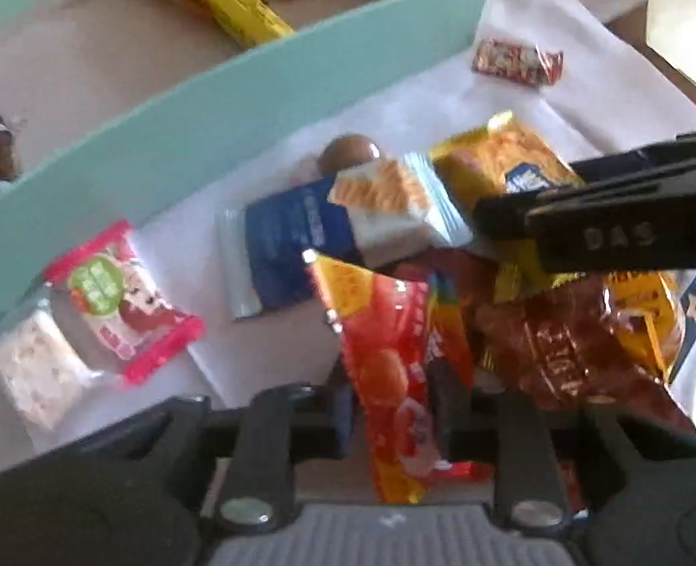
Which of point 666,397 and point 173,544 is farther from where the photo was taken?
point 666,397

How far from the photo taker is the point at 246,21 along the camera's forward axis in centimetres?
24.5

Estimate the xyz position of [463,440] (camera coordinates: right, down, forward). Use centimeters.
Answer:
(2.2, 3.1, 9.2)

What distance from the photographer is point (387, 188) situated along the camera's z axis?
0.652ft

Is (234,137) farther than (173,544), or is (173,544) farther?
(234,137)

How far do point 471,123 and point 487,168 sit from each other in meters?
0.056

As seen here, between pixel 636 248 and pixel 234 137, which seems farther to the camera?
pixel 234 137

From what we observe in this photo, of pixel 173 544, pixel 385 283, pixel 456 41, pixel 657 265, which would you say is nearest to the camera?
pixel 173 544

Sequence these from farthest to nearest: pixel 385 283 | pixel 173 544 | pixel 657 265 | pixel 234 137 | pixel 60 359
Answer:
pixel 234 137 → pixel 60 359 → pixel 385 283 → pixel 657 265 → pixel 173 544

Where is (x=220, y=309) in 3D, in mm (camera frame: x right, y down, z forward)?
(-51, 11, 196)

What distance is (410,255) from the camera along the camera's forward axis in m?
0.192

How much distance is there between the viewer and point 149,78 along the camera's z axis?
0.255 metres

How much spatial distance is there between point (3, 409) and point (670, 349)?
265 millimetres

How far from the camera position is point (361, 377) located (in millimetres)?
125

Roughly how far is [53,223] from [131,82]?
0.122 meters

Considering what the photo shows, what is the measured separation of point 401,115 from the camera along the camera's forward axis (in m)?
0.250

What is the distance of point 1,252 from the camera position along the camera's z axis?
16.0cm

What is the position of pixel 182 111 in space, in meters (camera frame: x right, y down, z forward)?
(-0.066, -0.066, 0.180)

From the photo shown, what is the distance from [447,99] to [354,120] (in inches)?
2.23

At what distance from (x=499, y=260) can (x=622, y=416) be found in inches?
4.77

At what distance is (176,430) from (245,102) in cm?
15.6

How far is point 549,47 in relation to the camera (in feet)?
0.972

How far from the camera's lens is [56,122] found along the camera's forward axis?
23.6cm
